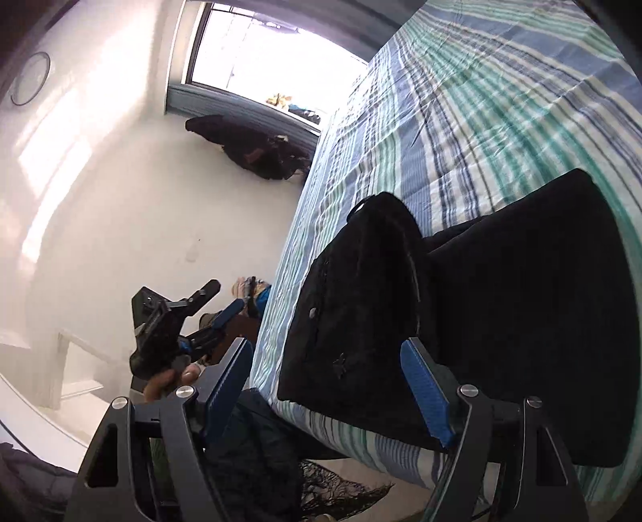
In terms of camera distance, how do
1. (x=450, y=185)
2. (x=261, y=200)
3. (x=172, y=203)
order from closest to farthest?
(x=450, y=185) < (x=172, y=203) < (x=261, y=200)

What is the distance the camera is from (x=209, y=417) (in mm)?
63

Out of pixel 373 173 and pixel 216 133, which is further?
pixel 216 133

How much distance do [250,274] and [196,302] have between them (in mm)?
1992

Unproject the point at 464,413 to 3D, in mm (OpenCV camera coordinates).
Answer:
(45, 45, 62)

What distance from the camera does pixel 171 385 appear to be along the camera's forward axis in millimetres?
253

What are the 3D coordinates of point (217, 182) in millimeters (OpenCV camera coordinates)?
(-1124, -989, 2288)

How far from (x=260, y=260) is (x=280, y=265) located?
144.6 cm

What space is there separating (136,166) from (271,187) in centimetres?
160.3

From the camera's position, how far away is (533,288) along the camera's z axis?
11.4 cm

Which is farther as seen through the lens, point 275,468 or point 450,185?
point 275,468

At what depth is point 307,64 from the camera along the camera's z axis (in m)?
2.285

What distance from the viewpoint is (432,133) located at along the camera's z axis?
1.024ft

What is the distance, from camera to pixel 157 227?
74.35 inches

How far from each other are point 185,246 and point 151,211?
0.548 m

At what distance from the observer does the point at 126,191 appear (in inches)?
70.65

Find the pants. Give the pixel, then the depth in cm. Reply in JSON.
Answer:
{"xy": [502, 313], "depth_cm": 13.1}

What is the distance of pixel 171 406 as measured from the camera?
0.061 m
